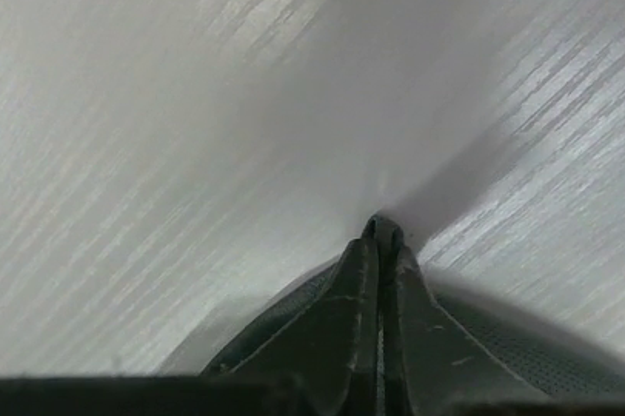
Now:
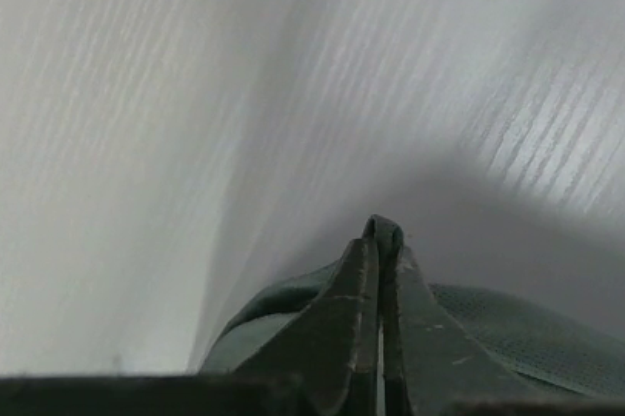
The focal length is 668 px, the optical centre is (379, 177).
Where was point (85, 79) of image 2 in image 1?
[18, 129]
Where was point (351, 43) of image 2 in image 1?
[401, 191]
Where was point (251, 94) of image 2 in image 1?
[245, 210]
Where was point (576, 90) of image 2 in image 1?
out of view
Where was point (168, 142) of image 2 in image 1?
[119, 231]
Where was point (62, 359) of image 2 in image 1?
out of view
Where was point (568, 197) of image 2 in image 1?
out of view
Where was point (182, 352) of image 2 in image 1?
out of view
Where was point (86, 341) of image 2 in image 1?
out of view
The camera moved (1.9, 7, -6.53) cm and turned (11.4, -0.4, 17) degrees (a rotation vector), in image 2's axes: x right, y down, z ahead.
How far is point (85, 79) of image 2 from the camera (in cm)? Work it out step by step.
In image 1: (18, 129)
Lens distortion: small
Corrected for the turn = (18, 129) rotated by (-11.4, 0.4, -17) degrees = (38, 370)
Disparity in y = 370 - 79 = 291 px
Pixels from centre = 370 - 177 = 193 px
Depth = (focal length × move down - pixels from centre × move ahead) / disparity = (668 × 7 - 193 × (-6.53)) / 291 = (4676 - (-1260.29)) / 291 = 5936.29 / 291 = 20.4 cm
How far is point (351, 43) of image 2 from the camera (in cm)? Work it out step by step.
In image 1: (401, 191)
Lens distortion: small
Corrected for the turn = (401, 191) rotated by (-11.4, 0.4, -17) degrees = (429, 316)
Disparity in y = 316 - 43 = 273 px
Pixels from centre = 316 - 177 = 139 px
Depth = (focal length × move down - pixels from centre × move ahead) / disparity = (668 × 7 - 139 × (-6.53)) / 273 = (4676 - (-907.67)) / 273 = 5583.67 / 273 = 20.5 cm
